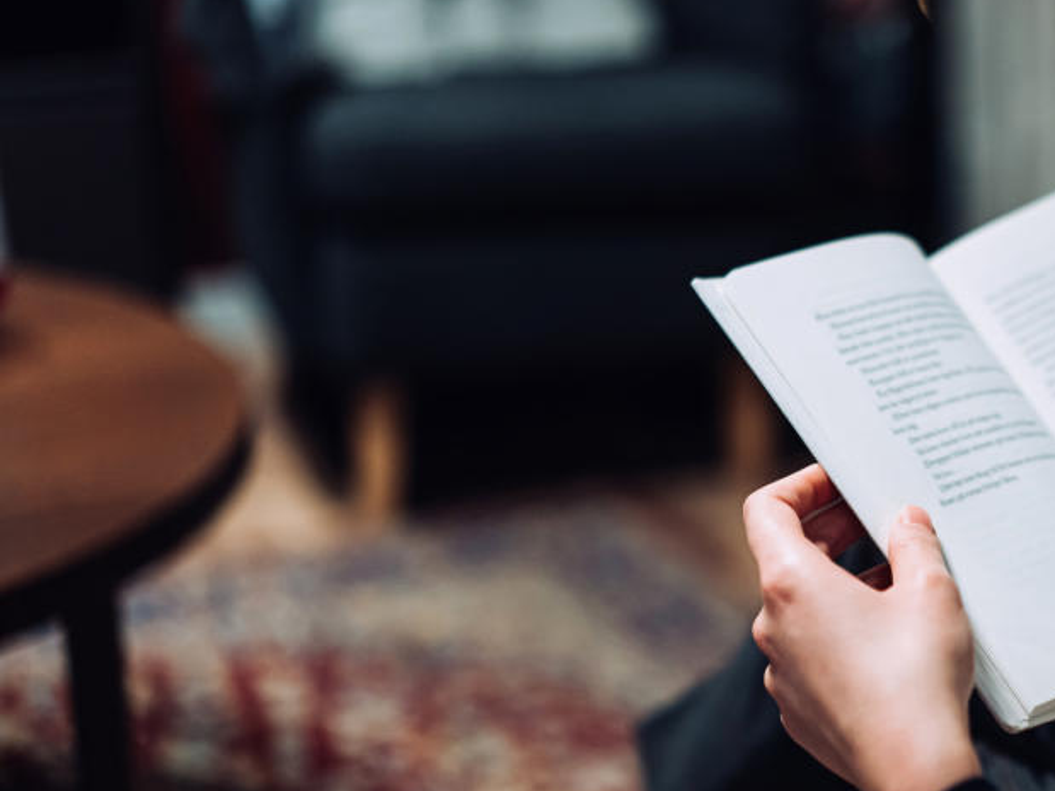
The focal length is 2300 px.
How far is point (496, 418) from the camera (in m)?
2.69
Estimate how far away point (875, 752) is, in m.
0.78
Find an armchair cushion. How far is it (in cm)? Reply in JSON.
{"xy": [563, 140], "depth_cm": 228.3}
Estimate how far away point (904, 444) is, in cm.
87.7
